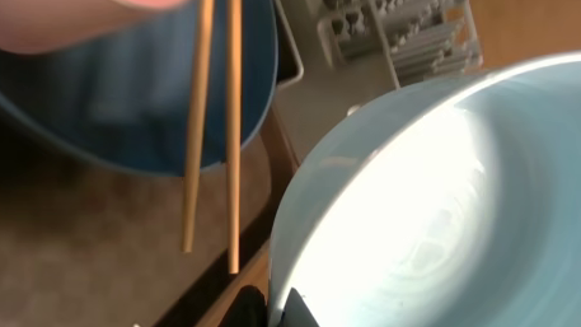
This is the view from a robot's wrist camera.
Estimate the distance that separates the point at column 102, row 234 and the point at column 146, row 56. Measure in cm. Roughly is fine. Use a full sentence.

Going straight from the point at column 102, row 234 to the point at column 146, row 56 covers 10 centimeters.

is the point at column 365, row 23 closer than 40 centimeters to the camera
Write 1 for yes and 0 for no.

1

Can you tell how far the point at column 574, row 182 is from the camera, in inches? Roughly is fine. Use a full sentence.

The point at column 574, row 182 sits 5 inches from the camera.

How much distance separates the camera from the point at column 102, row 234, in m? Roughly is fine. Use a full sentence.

The point at column 102, row 234 lies at roughly 0.20 meters from the camera.

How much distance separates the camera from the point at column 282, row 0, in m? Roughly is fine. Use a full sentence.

The z-distance from the camera to the point at column 282, row 0 is 0.30 meters.

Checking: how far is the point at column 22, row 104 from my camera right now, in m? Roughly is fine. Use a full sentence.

The camera is separated from the point at column 22, row 104 by 0.17 meters.

